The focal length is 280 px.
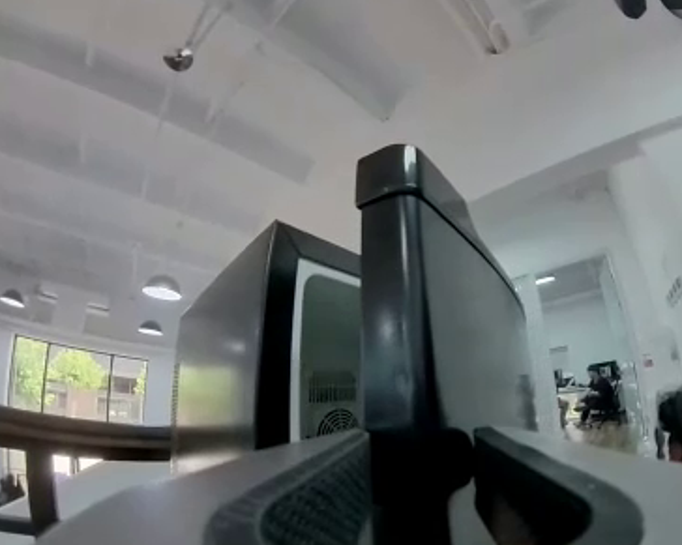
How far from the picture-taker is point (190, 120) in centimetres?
297.2

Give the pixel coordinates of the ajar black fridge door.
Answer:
(416,306)

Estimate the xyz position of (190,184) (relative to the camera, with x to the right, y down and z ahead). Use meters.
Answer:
(-2.114, -1.209, 3.882)

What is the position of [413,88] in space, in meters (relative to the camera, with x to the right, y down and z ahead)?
(0.600, -1.785, 2.440)

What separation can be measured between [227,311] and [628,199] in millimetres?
2916

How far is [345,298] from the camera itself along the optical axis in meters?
0.26

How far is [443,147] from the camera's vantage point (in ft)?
6.29

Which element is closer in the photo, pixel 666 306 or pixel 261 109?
pixel 666 306

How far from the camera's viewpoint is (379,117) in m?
2.63

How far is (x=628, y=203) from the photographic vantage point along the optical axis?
165.0cm

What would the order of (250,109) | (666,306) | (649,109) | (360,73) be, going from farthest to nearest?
(250,109) > (360,73) > (666,306) > (649,109)

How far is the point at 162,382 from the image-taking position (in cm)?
619.4

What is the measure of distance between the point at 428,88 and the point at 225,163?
255.7cm

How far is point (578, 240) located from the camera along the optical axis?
2545 mm

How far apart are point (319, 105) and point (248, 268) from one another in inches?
122.09

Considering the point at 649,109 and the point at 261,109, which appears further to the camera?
the point at 261,109

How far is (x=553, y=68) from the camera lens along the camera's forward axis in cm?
130.5

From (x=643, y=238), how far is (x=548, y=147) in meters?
1.36
